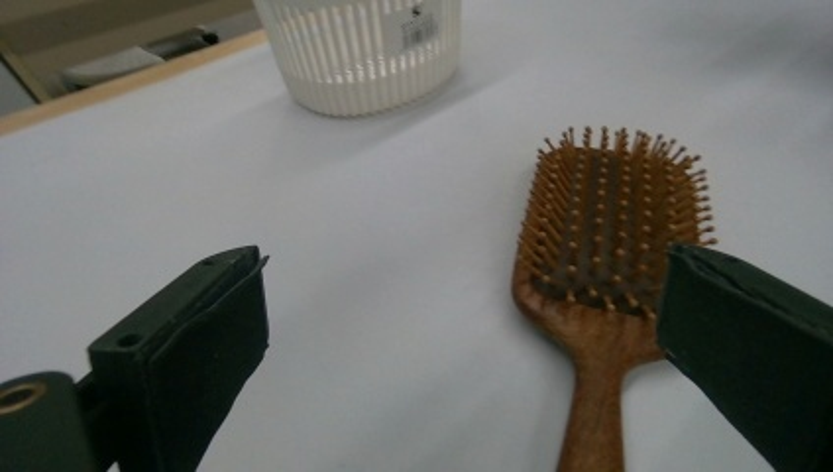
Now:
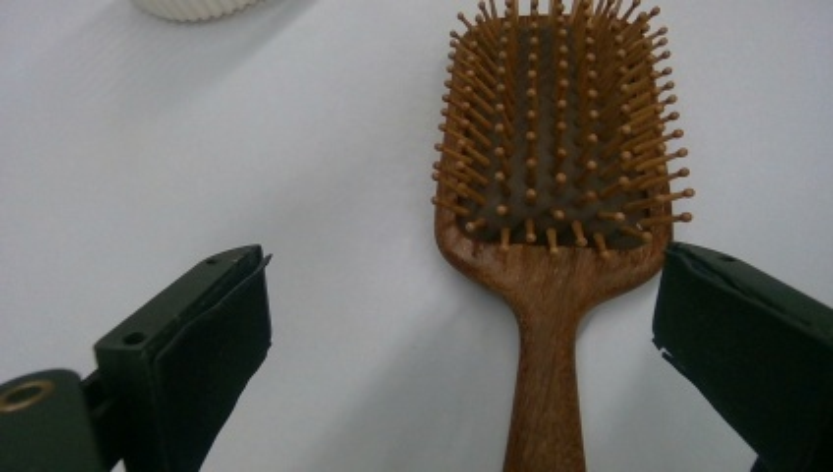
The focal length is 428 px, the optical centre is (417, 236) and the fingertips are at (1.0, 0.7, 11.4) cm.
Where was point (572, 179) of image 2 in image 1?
[628, 259]
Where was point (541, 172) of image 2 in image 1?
[602, 252]
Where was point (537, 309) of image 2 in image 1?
[592, 354]
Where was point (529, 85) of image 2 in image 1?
[599, 188]
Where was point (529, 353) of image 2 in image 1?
[582, 387]
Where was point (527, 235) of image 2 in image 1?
[589, 291]
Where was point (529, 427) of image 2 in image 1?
[579, 444]
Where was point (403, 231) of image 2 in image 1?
[480, 286]
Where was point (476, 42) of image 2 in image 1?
[559, 157]
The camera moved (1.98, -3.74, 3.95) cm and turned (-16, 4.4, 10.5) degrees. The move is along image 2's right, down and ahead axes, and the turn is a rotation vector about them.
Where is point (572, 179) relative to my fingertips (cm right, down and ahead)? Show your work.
Same point in image 1: (628, 259)
Lens distortion: small
With the camera's turn undone = (628, 259) rotated by (16, -4.4, -10.5) degrees = (585, 103)
Disparity in y = 103 - 179 = -76 px
Pixels from centre = 103 - 236 = -133 px
Depth = (focal length · move down - pixels from centre · move ahead) / disparity = (428 · (-3.74) - (-133) · 3.95) / (-76) = (-1600.72 - (-525.35)) / (-76) = -1075.37 / (-76) = 14.1 cm
Right of the camera = (x - centre x) · depth / focal length = (572 - 417) · 14.1 / 428 = 5.1 cm
Down from the camera = (y - centre y) · depth / focal length = (179 - 236) · 14.1 / 428 = -1.9 cm
From the fingertips = (right, down, depth) - fingertips = (5.1, -1.9, 14.1) - (1.0, 0.7, 11.4) = (4.1, -2.6, 2.7) cm
Is that point where the fingertips would close? no
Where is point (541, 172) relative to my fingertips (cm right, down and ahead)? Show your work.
Same point in image 1: (602, 252)
Lens distortion: small
With the camera's turn undone = (602, 252) rotated by (16, -4.4, -10.5) degrees = (559, 100)
Disparity in y = 100 - 172 = -72 px
Pixels from centre = 100 - 236 = -136 px
Depth = (focal length · move down - pixels from centre · move ahead) / disparity = (428 · (-3.74) - (-136) · 3.95) / (-72) = (-1600.72 - (-537.2)) / (-72) = -1063.52 / (-72) = 14.8 cm
Right of the camera = (x - centre x) · depth / focal length = (541 - 417) · 14.8 / 428 = 4.3 cm
Down from the camera = (y - centre y) · depth / focal length = (172 - 236) · 14.8 / 428 = -2.2 cm
From the fingertips = (right, down, depth) - fingertips = (4.3, -2.2, 14.8) - (1.0, 0.7, 11.4) = (3.3, -2.9, 3.4) cm
Is that point where the fingertips would close? no
